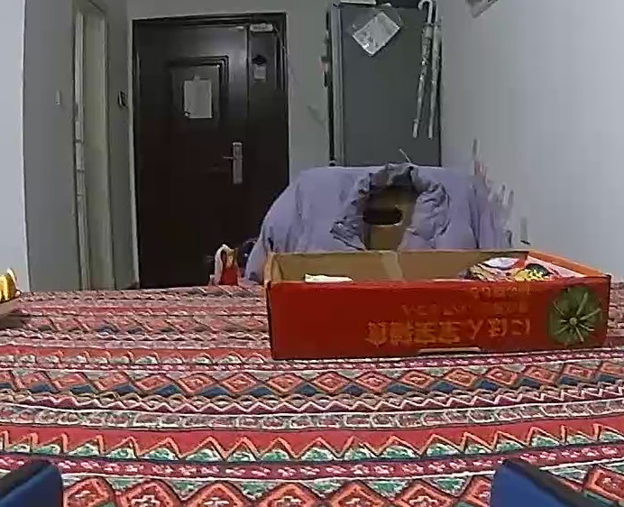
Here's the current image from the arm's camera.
the spot at pixel (451, 101) z distance from camera (centimeters) ... 312
depth of the spot at pixel (163, 220) (centimeters) ... 507
the spot at pixel (194, 270) depth (from camera) (centimeters) ... 515
the spot at pixel (399, 69) depth (from camera) (centimeters) ... 331
distance between the spot at pixel (163, 220) and the spot at pixel (176, 158) (centimeters) ... 49
